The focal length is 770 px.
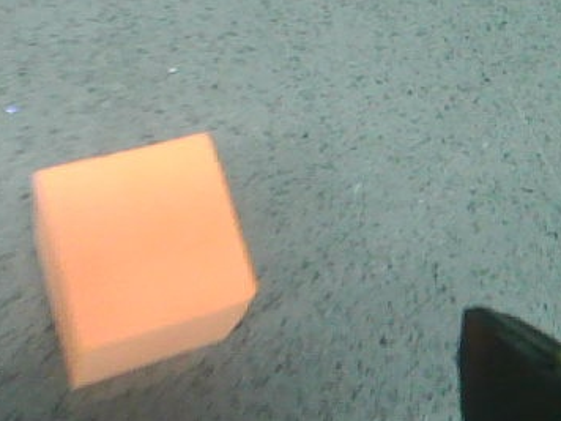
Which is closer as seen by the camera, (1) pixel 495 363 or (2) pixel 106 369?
(1) pixel 495 363

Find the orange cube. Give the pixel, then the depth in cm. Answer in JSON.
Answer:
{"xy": [142, 254], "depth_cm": 23.2}

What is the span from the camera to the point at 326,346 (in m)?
0.305

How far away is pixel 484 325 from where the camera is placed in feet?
0.330

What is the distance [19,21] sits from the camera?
0.322 m

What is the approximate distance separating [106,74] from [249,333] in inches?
4.92

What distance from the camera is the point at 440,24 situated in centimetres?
38.4

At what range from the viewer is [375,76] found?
36.1 cm

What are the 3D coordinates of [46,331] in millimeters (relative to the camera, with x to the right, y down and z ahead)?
(-85, 44, 276)

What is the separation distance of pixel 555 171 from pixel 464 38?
0.076 metres

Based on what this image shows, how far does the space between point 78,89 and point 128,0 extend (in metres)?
0.052

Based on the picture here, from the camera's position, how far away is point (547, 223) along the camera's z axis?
355 mm

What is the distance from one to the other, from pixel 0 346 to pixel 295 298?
0.113 meters

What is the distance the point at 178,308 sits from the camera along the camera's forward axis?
0.230 metres

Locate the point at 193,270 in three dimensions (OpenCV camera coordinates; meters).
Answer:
(-0.027, 0.018, 0.235)

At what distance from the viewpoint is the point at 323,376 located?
0.300 m

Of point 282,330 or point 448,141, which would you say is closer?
point 282,330
